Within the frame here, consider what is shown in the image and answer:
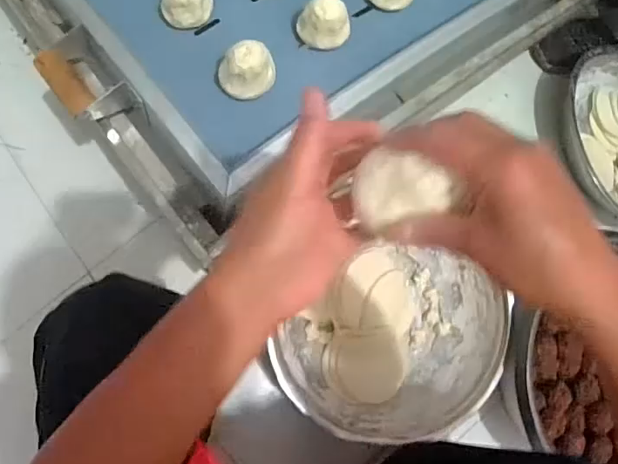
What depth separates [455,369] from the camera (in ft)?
2.71

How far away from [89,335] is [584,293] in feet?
1.79

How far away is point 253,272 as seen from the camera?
285mm

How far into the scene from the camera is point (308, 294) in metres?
0.32

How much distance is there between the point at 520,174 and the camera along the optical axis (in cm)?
24.6

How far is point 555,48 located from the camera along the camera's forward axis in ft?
3.22

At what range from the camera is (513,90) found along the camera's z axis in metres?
0.99

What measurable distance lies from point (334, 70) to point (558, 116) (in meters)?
0.56

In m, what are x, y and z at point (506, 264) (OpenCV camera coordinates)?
(0.097, 0.014, 0.249)

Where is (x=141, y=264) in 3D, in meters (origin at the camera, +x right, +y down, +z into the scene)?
(-0.277, 0.052, 0.852)

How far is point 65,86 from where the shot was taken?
0.57m

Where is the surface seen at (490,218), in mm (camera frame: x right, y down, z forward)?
(89, -8, 253)

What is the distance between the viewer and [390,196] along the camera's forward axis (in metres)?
0.30

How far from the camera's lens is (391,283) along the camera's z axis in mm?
819
